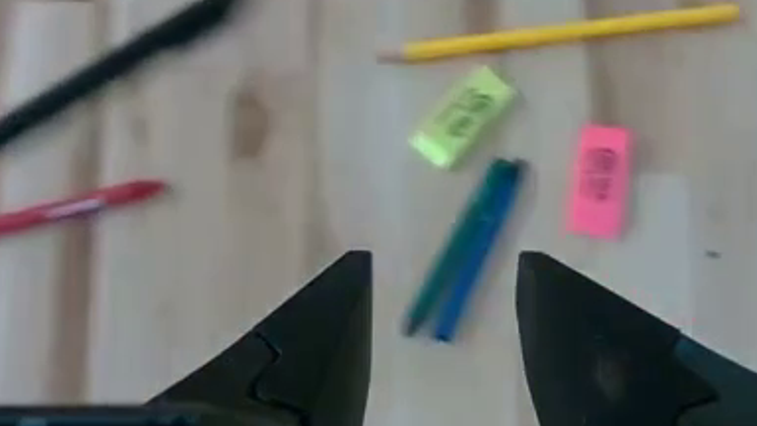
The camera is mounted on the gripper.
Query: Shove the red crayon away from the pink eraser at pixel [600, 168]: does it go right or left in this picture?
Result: left
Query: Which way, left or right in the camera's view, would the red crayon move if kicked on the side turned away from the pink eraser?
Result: right
